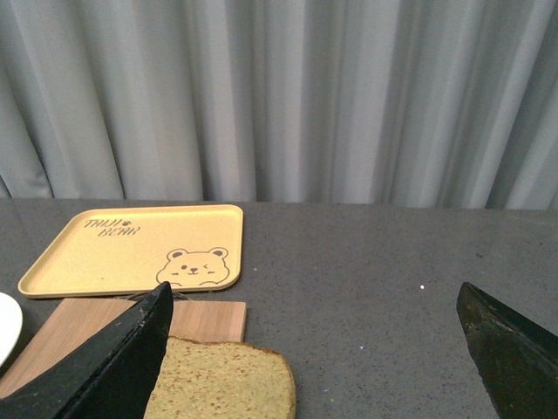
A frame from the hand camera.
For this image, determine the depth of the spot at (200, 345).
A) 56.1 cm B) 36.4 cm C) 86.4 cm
B) 36.4 cm
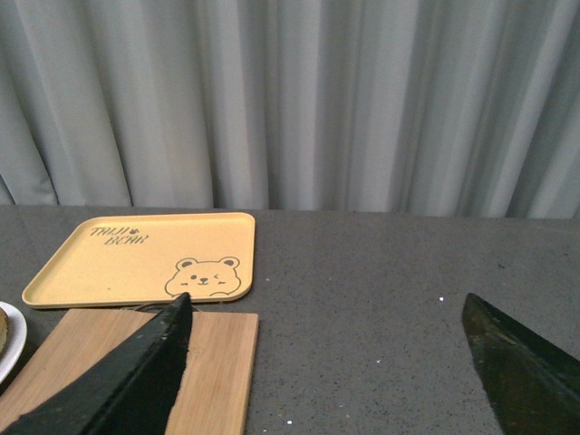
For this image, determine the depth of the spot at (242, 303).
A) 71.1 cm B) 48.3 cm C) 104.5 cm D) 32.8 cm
B) 48.3 cm
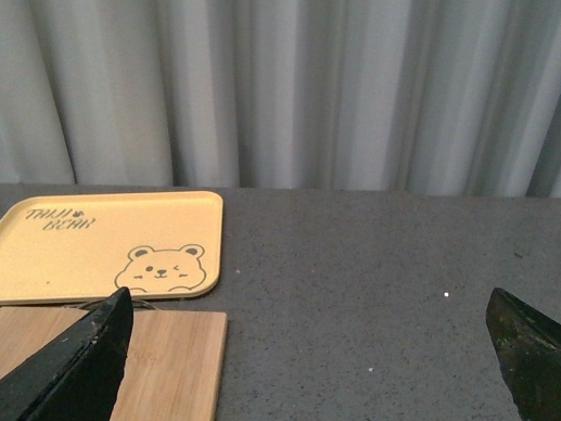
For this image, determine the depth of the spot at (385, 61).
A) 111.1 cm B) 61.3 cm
B) 61.3 cm
